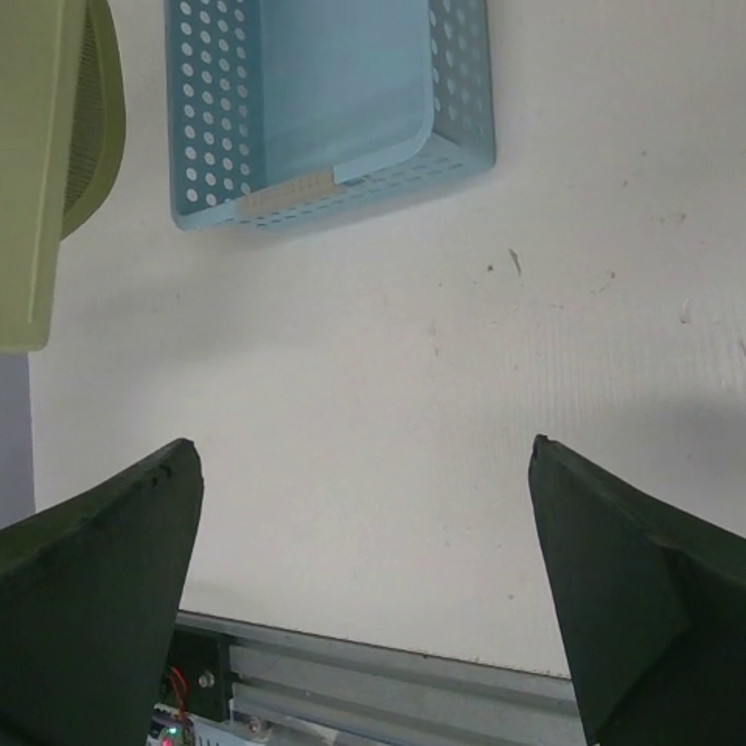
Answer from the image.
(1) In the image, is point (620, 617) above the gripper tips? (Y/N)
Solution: N
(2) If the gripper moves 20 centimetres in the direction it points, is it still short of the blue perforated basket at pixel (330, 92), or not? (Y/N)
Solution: Y
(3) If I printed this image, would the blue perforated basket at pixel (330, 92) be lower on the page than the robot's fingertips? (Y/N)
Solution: N
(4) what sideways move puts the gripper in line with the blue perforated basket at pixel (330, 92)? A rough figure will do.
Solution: Left by 1 inch
